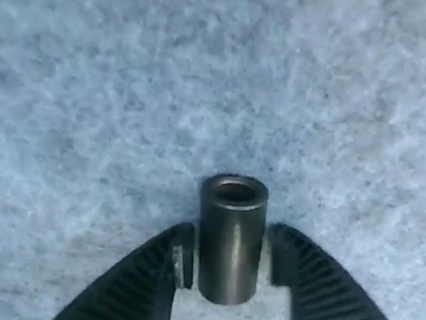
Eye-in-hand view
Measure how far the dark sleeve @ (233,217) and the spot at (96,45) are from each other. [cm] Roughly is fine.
Approximately 6 centimetres.
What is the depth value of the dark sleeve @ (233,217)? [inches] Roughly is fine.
Approximately 4 inches.
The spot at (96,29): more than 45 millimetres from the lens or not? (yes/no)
Yes.
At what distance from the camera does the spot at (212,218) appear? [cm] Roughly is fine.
Approximately 11 centimetres.
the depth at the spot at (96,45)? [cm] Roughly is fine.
Approximately 10 centimetres.
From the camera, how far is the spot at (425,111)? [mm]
Approximately 100 millimetres.
